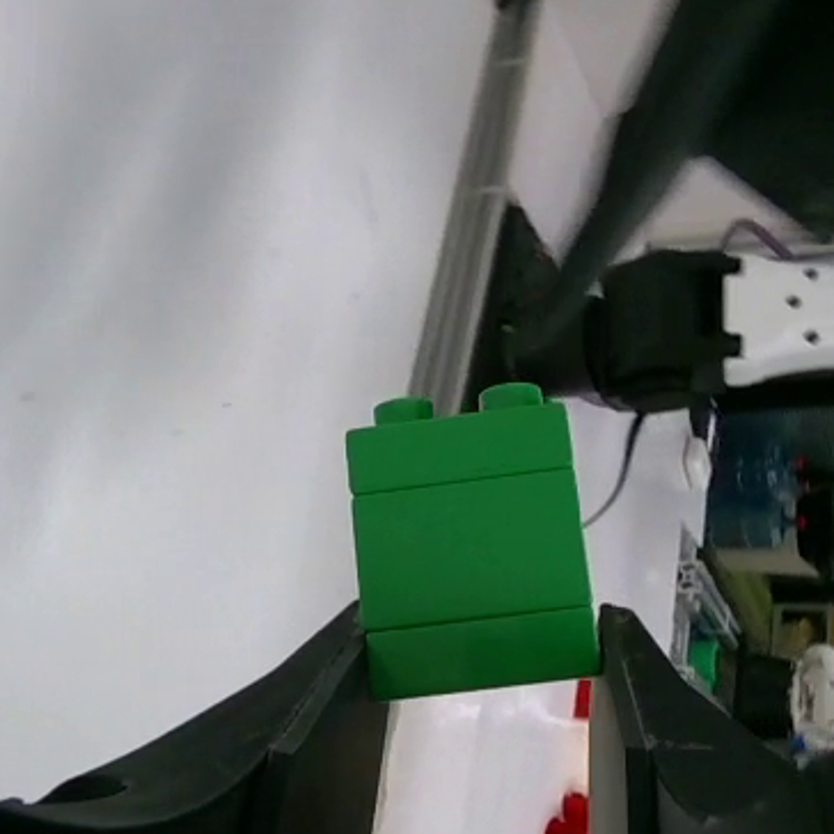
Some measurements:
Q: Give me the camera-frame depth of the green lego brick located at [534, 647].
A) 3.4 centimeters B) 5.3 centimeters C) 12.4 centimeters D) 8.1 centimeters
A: C
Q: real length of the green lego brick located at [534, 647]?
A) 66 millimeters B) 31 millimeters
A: B
